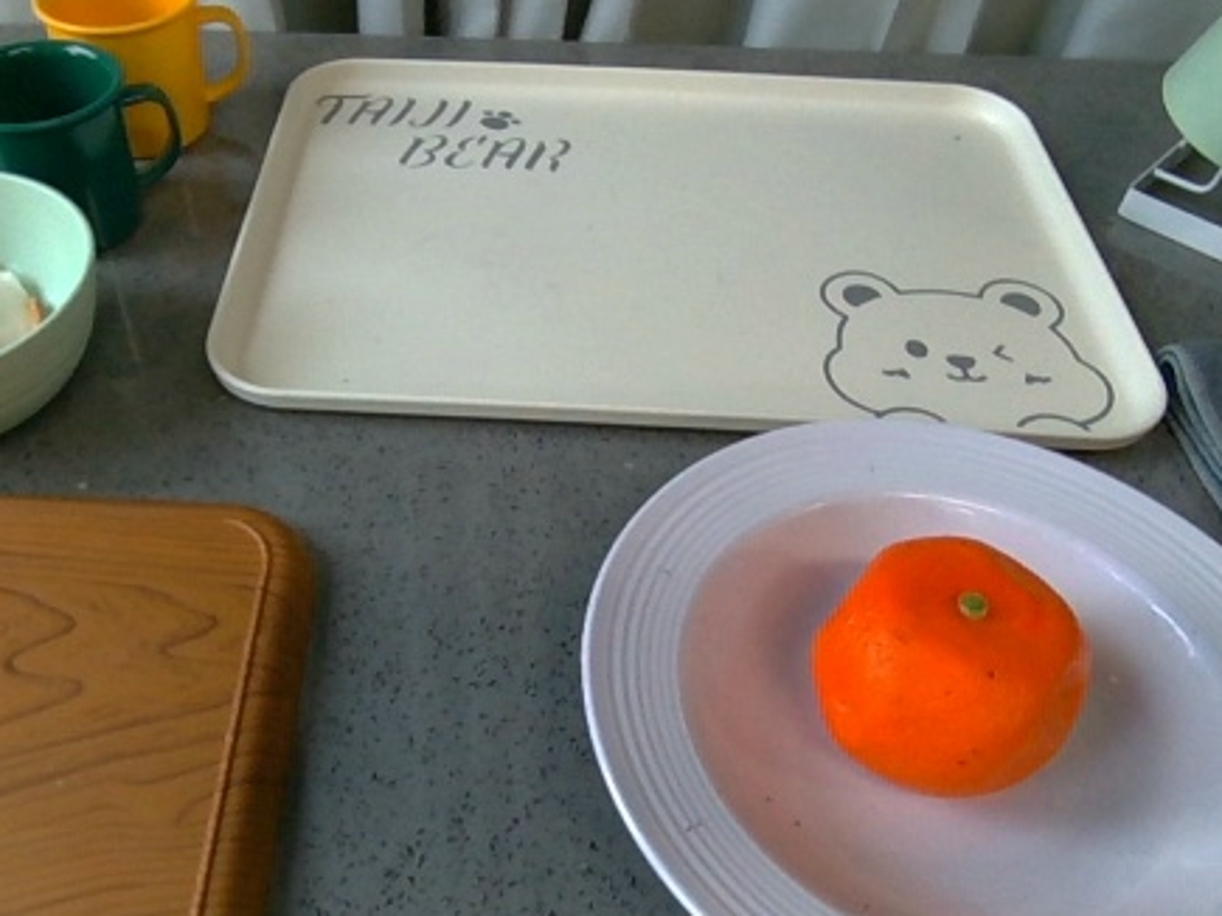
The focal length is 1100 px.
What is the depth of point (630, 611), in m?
0.333
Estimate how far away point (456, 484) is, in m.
0.410
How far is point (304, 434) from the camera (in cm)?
42.4
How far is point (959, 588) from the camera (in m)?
0.309
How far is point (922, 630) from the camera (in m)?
0.302
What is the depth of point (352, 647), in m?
0.364
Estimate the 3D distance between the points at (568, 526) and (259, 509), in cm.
11.3
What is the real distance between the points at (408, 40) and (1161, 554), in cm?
49.1
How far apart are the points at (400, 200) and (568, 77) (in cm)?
16.1
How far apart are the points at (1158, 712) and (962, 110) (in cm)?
41.6
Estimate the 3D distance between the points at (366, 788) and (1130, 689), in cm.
24.2
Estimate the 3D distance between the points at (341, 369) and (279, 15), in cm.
32.6
